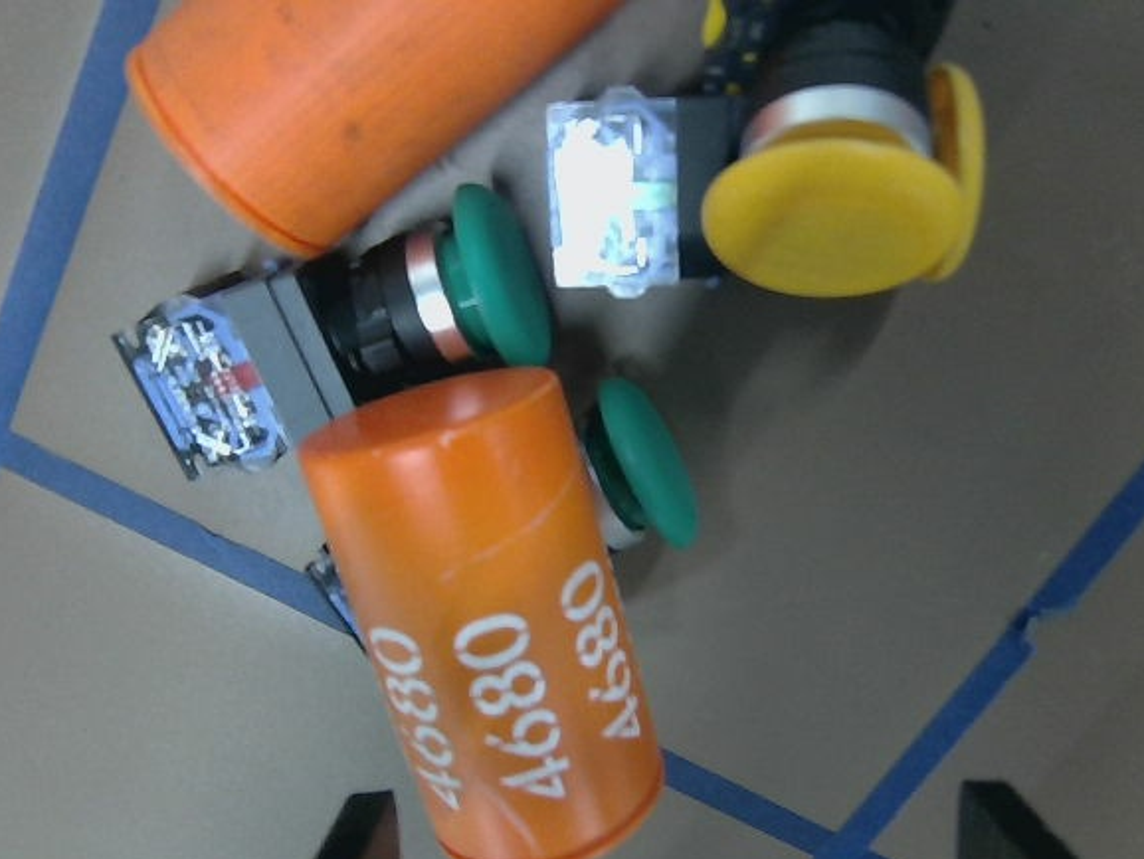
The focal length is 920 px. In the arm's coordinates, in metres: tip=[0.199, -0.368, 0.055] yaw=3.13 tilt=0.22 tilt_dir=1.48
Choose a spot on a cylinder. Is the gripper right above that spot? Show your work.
Cylinder: pixel (450, 489)
Spot straight below the gripper: (667, 775)
Error right in the picture ≈ -0.033 m
Error up in the picture ≈ 0.063 m
Picture right, in the arm's axes = (cos(yaw), sin(yaw)) = (cos(3.13), sin(3.13)) = (-1.000, 0.012)
Picture up, in the arm's axes = (-sin(yaw), cos(yaw)) = (-0.012, -1.000)
Move = error right × picture right + error up × picture up = -0.033 × (-1.000, 0.012) + 0.063 × (-0.012, -1.000) = (0.032, -0.063) m
New position = tip + move = (0.199, -0.368) + (0.032, -0.063) = (0.231, -0.431) m
Distance to move = √(0.032² + (-0.063)²) = 0.071 m
Lined up (within 0.02 m)? 0.071 ≥ 0.02, so no
